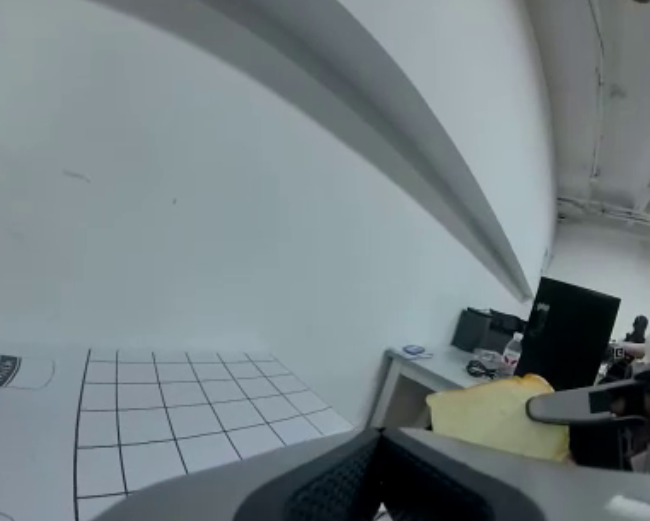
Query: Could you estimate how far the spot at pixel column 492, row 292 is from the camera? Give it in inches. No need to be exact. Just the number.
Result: 70
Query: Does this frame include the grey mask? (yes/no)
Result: no
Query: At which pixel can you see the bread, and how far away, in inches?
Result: column 500, row 419, 7 inches
